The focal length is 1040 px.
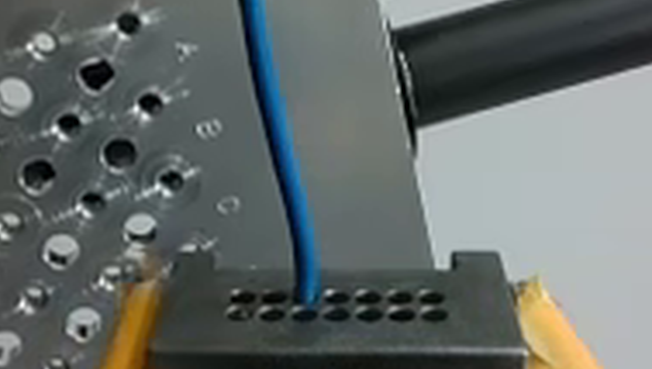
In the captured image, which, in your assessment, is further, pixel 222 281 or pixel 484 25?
pixel 484 25

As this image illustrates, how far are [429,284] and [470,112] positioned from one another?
18.7 centimetres

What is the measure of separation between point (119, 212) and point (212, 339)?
152 mm

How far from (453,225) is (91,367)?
114mm

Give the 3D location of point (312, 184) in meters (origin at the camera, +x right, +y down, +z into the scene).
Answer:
(-0.004, 0.000, 0.265)

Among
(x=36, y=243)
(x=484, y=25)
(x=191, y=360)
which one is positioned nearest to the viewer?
(x=191, y=360)

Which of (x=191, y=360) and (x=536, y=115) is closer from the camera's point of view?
(x=191, y=360)

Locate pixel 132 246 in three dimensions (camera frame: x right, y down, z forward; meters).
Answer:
(-0.048, 0.016, 0.259)

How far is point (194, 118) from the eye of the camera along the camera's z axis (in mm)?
254

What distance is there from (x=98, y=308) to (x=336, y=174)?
0.226 feet

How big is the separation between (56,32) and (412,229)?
0.337 feet

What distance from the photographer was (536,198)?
31.5 cm

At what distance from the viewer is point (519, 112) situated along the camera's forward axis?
0.306 meters

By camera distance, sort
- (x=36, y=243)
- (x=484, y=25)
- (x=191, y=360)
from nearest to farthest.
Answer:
1. (x=191, y=360)
2. (x=36, y=243)
3. (x=484, y=25)

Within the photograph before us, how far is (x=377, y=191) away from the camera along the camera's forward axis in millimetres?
269

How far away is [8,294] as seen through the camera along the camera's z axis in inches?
10.06

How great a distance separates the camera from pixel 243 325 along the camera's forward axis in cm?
11.2

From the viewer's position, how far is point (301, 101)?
0.259 meters

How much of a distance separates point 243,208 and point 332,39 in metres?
0.048

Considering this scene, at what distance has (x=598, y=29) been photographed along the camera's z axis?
0.301 metres

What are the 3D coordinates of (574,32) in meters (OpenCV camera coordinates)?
(0.072, -0.044, 0.300)

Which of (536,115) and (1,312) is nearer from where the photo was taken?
(1,312)

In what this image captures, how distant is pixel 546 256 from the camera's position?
1.052ft
